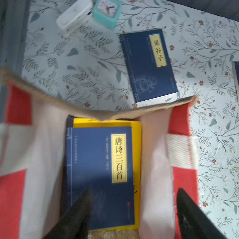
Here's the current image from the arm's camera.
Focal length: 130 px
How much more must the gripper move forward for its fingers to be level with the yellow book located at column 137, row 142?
16.4cm
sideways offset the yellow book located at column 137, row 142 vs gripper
1.0cm right
